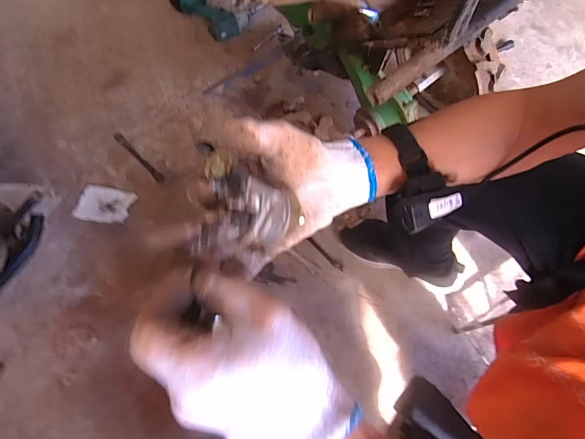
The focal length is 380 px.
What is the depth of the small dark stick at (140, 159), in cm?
98.5
